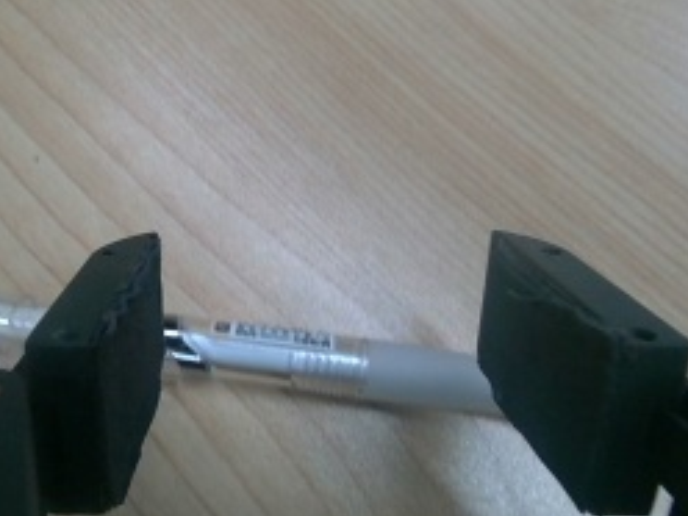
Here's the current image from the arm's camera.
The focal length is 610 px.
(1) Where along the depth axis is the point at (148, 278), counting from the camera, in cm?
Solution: 8.3 cm
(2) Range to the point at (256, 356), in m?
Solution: 0.117 m
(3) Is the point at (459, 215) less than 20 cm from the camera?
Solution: yes
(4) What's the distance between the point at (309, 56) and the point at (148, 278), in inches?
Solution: 3.6 in
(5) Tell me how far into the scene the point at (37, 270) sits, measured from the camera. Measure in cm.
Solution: 12.7 cm
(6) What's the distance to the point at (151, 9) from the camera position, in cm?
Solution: 15.5 cm
